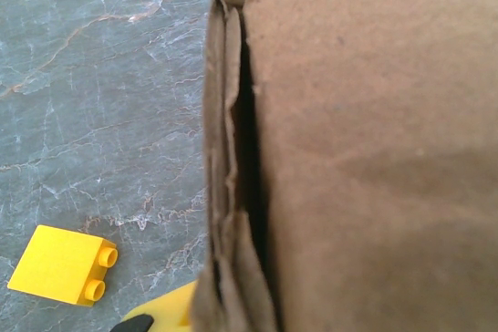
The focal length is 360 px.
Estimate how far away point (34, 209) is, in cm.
20.6
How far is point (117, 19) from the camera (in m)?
0.28
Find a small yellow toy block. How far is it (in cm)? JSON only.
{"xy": [63, 264], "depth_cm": 17.4}
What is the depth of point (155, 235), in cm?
19.2
